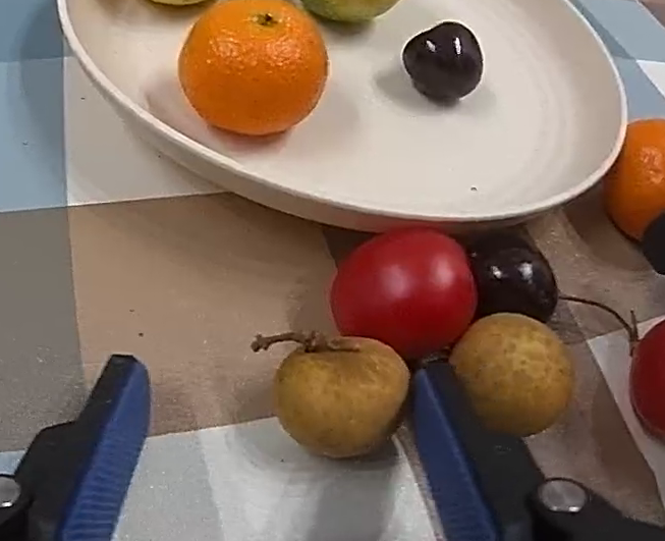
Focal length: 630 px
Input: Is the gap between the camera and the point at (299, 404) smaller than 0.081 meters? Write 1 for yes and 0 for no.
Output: 0
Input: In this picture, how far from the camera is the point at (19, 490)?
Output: Maybe 0.075 meters.
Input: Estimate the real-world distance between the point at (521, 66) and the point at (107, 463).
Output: Around 0.246 meters, point to point.
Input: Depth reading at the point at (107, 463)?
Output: Somewhere near 0.093 meters.
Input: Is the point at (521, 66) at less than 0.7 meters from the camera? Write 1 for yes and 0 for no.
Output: 1
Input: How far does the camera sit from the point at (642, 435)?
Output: 0.176 meters.
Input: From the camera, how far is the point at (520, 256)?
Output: 0.173 meters or so.
